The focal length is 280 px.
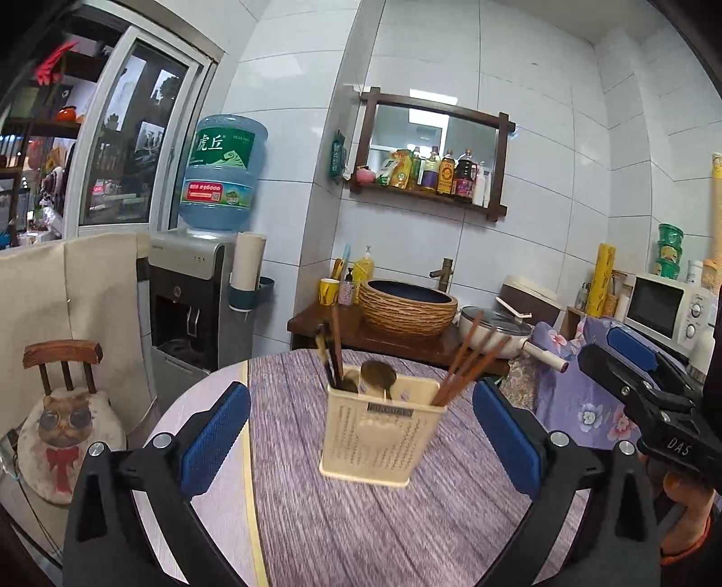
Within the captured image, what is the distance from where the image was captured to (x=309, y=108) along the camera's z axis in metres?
0.811

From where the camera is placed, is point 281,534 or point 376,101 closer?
point 281,534

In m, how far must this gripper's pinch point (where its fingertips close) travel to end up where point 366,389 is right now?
0.249

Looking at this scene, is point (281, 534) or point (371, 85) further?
point (371, 85)

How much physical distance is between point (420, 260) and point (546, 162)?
2.882 ft

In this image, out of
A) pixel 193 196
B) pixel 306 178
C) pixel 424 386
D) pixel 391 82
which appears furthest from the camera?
pixel 391 82

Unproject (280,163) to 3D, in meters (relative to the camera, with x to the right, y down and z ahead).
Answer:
(-0.293, -0.499, 0.873)

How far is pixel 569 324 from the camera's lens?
1.151 m

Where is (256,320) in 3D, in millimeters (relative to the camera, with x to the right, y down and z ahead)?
(-410, 69, 1019)

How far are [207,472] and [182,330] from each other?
3.029 feet

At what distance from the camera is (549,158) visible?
1039 millimetres

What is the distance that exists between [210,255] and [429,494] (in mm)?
749

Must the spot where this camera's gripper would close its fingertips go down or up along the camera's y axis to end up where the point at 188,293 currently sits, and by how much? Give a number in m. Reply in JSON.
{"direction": "up", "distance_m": 0.063}

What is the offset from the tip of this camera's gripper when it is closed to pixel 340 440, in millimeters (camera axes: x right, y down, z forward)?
(-26, 136, 185)

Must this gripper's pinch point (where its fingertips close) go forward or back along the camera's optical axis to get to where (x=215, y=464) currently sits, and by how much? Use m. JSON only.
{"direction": "back", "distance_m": 0.058}

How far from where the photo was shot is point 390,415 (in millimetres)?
299

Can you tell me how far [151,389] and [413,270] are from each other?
49.86 inches

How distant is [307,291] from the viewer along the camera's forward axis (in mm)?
1083

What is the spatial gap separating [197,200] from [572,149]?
174.1cm

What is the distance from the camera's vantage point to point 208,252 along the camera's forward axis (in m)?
0.677

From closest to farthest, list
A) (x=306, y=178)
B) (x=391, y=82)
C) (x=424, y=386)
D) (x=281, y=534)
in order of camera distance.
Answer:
1. (x=281, y=534)
2. (x=424, y=386)
3. (x=306, y=178)
4. (x=391, y=82)

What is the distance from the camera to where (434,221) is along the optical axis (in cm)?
121.7

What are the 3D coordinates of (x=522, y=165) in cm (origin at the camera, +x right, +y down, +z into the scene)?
(79.4, -68.1, 108.0)

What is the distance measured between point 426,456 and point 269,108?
46.64 inches

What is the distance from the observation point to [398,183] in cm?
112.1

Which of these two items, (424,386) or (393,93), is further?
(393,93)

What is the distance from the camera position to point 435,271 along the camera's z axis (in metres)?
1.147
